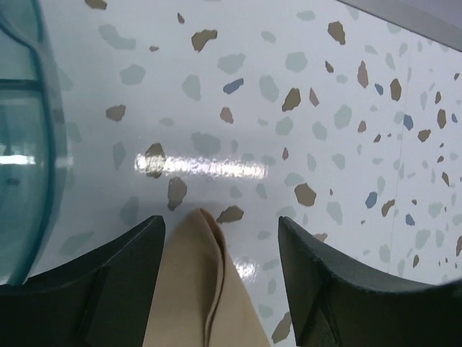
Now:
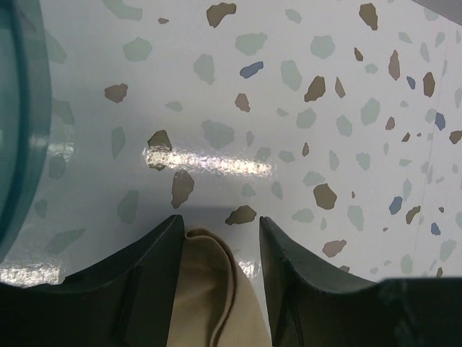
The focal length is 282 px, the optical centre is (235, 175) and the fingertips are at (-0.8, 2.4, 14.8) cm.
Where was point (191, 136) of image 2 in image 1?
[183, 147]
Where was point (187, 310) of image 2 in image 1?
[182, 298]
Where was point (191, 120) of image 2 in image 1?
[182, 133]
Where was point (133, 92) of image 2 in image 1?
[131, 112]
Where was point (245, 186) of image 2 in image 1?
[232, 188]
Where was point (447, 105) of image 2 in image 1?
[413, 108]
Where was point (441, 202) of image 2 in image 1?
[414, 195]
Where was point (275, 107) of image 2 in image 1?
[256, 117]
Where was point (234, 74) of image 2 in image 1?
[218, 91]
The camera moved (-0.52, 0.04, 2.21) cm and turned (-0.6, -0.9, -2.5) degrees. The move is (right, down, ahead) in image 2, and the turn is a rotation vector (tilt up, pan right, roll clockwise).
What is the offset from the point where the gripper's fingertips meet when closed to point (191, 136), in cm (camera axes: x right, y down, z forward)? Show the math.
In image 1: (183, 147)
Lens distortion: small
Corrected for the turn = (183, 147) rotated by (0.6, 0.9, 2.5) degrees = (189, 142)
Shift in y = 142 - 136 = 6 px, too small to triangulate
Estimated depth ≈ 15.2 cm
Right of the camera = (x - centre x) * depth / focal length = (191 - 235) * 15.2 / 282 = -2.4 cm
Down from the camera = (y - centre y) * depth / focal length = (136 - 175) * 15.2 / 282 = -2.1 cm
Offset = (right, down, depth) - fingertips = (-2.4, -2.1, 15.2) - (-0.8, 2.4, 14.8) = (-1.6, -4.5, 0.4) cm
Between the fingers? no
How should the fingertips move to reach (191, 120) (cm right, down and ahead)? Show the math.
In image 1: (182, 133)
Lens distortion: small
Corrected for the turn = (182, 133) rotated by (0.6, 0.9, 2.5) degrees = (188, 128)
Shift in y = 128 - 120 = 8 px, too small to triangulate
Estimated depth ≈ 15.2 cm
Right of the camera = (x - centre x) * depth / focal length = (191 - 235) * 15.2 / 282 = -2.4 cm
Down from the camera = (y - centre y) * depth / focal length = (120 - 175) * 15.2 / 282 = -3.0 cm
Offset = (right, down, depth) - fingertips = (-2.4, -3.0, 15.2) - (-0.8, 2.4, 14.8) = (-1.6, -5.4, 0.4) cm
Between the fingers? no
